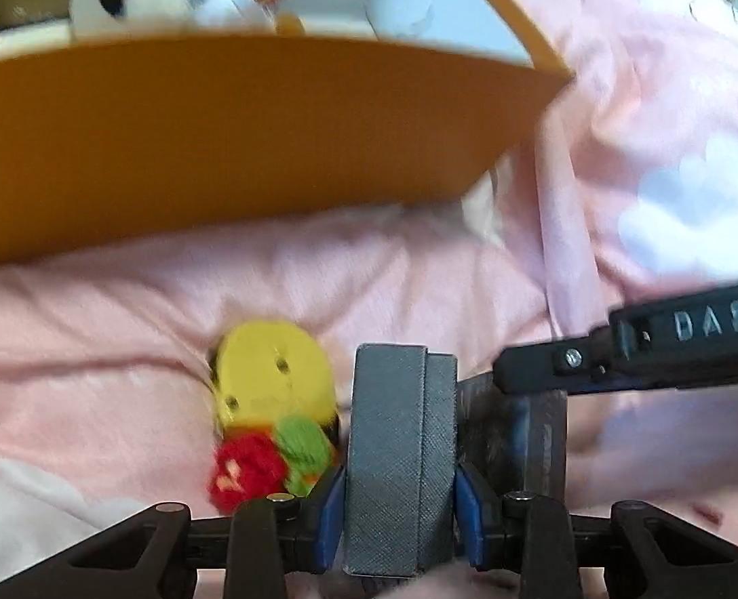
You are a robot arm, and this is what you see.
If you measured straight from point x=730, y=334 to point x=49, y=85 with a ruler, what would you get? Tell me briefly.

About 204 mm.

How far is point x=1, y=236 from me, looking through this camera? Tell me briefly.

Roughly 175 mm.

depth of point x=196, y=381
Answer in a sentence.

It's about 201 mm away.

What's the distance to point x=214, y=134 from the camera position? Tell me briefly.

Roughly 187 mm.

camera-to-point x=121, y=354 minus camera-to-point x=49, y=85? Tell me briefly.

Around 57 mm, I think.

In this picture, how far from the camera is point x=730, y=334? Tell me briefly.

Maybe 94 mm.

